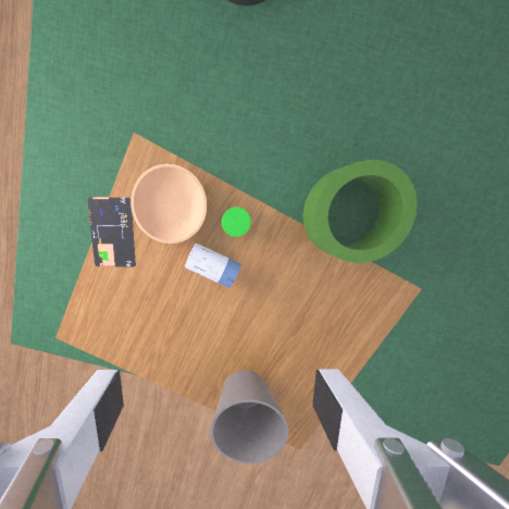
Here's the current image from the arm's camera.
### For the cylinder, what's the left/right correction for the gripper (cm)? A rough figure will do. Count right as positive.
+2

### Say the move that gets the fingers lined up with the point at column 324, row 158. [cm] A rough figure will do. Count right and up as positive.
+12, +12

### How far left/right must the TCP travel to sit in line with the card (cm)? A rough figure will do. Positive means right.
-13

